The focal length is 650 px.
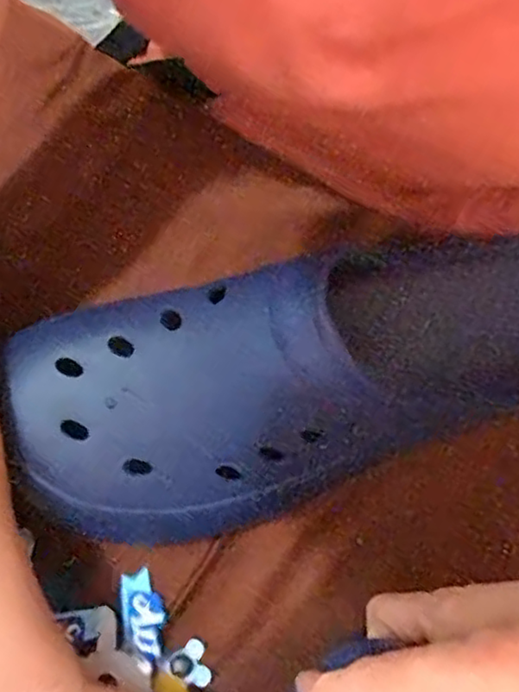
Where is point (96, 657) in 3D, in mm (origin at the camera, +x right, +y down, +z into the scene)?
(-82, 152, 316)

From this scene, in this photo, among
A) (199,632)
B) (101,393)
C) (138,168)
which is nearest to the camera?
(101,393)

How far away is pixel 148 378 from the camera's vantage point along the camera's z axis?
0.284 meters

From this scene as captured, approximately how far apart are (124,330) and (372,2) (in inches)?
6.30

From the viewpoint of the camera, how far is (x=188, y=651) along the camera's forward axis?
32.3cm

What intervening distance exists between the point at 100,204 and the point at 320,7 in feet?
0.560

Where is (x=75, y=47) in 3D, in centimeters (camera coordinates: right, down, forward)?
(-10.7, -17.2, 35.6)

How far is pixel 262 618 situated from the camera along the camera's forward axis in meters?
0.333

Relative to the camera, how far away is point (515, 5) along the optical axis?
0.229 meters

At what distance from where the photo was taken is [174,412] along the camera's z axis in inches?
11.55

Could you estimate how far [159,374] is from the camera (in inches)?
11.29

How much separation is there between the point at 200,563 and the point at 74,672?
95 mm

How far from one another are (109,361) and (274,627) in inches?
6.35

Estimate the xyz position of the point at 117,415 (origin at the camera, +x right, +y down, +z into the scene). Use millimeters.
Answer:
(-64, 30, 280)

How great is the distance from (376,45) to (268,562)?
0.243 meters

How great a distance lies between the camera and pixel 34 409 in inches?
10.94

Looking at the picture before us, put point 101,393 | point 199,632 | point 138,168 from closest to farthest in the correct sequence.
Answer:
point 101,393 → point 199,632 → point 138,168

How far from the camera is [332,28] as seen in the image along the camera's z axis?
241 millimetres

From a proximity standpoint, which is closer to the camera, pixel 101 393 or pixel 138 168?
pixel 101 393

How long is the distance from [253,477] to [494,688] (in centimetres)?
12.9

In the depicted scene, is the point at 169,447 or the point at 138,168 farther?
the point at 138,168

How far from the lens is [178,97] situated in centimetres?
36.4

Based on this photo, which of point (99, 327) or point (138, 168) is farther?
point (138, 168)
